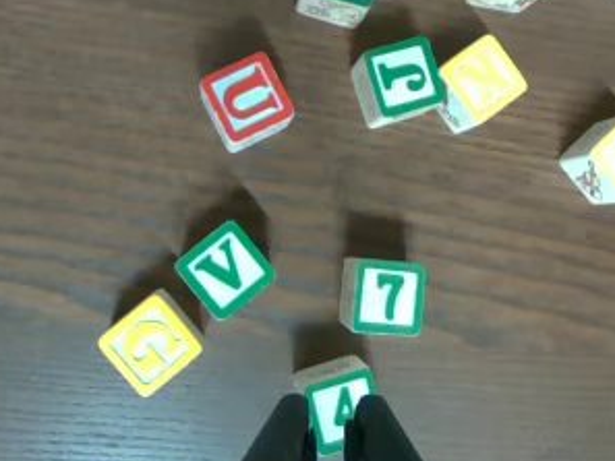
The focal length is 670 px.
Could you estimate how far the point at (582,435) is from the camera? Estimated at 326 mm.
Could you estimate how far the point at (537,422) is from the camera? Estimated at 323 mm.
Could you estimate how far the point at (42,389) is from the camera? Estimated at 293 mm.
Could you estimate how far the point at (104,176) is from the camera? Estimated at 297 mm.
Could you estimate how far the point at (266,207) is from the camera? Estimated at 306 mm.
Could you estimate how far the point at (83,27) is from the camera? Estimated at 296 mm.
